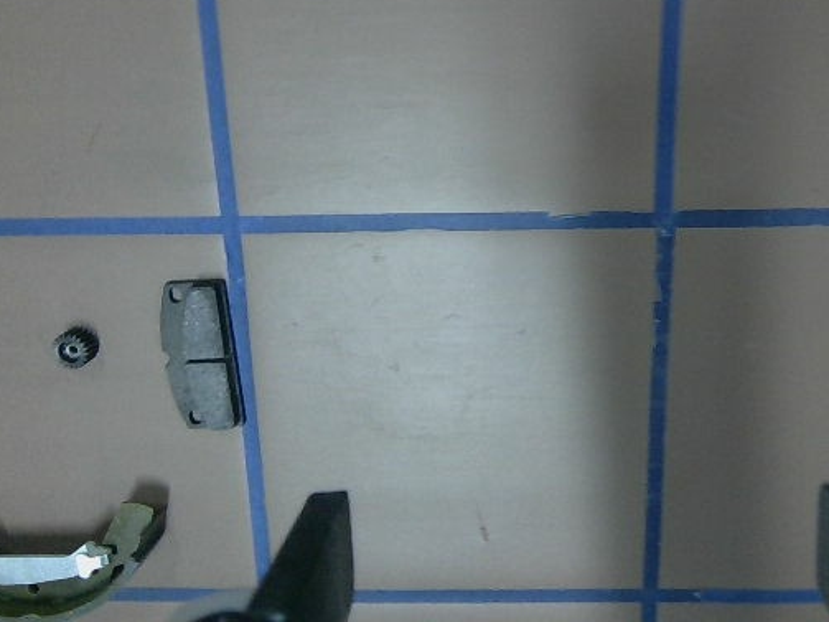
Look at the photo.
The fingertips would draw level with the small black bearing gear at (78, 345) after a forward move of 320 mm.
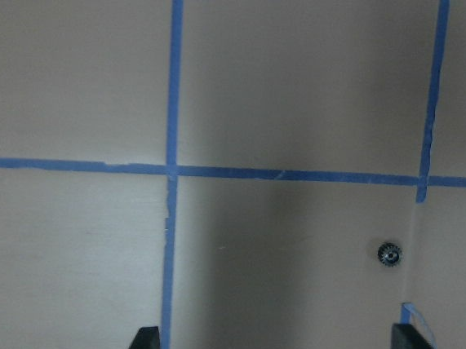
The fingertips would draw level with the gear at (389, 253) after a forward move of 174 mm.
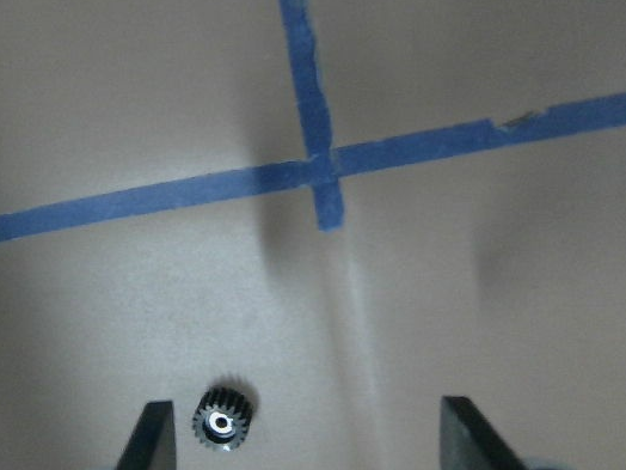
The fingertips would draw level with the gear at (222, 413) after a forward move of 50 mm.
